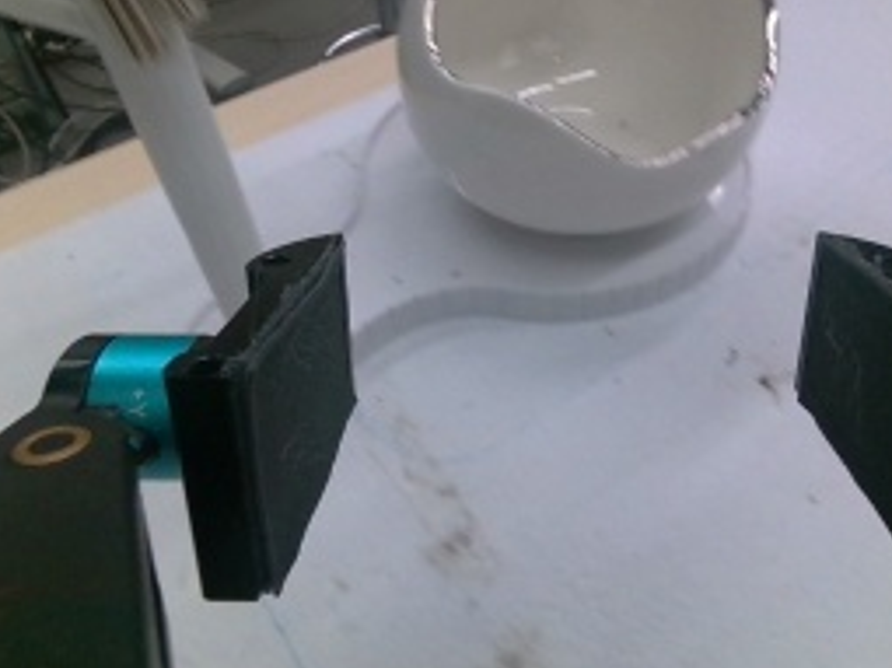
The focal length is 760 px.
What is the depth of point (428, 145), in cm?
26.6
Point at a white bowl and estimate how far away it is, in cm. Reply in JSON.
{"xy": [592, 54], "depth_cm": 32.1}
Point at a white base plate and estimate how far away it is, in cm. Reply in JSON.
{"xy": [540, 295], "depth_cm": 27.7}
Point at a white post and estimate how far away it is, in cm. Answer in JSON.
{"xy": [183, 138], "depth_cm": 19.9}
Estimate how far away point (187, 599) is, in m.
0.22
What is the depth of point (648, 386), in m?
0.26
